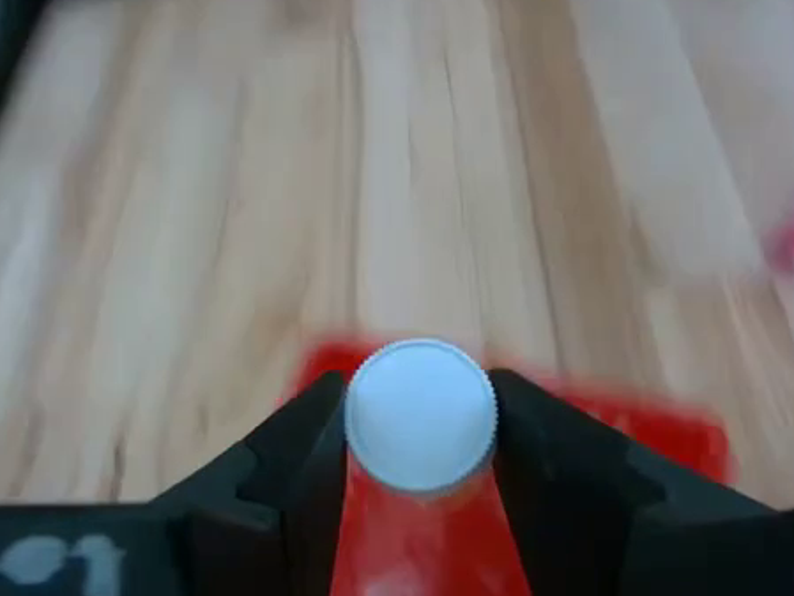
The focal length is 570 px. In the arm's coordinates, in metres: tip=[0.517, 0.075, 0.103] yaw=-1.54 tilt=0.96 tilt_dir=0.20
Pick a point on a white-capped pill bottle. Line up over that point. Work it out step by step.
White-capped pill bottle: pixel (419, 414)
Spot straight below the gripper: (425, 398)
Offset right in the picture ≈ 0.000 m
Offset up in the picture ≈ -0.008 m
Picture right, in the arm's axes = (cos(yaw), sin(yaw)) = (cos(-1.54), sin(-1.54)) = (0.031, -1.000)
Picture up, in the arm's axes = (-sin(yaw), cos(yaw)) = (1.000, 0.031)
Move = offset right · picture right + offset up · picture up = 0.000 · (0.031, -1.000) + (-0.008) · (1.000, 0.031) = (-0.008, 0.000) m
Goal = tip + move = (0.517, 0.075) + (-0.008, 0.000) = (0.509, 0.075) m
Length of the move = √((-0.008)² + 0.000²) = 0.008 m
Lined up before the move (within 0.02 m)? 0.008 < 0.02, so yes
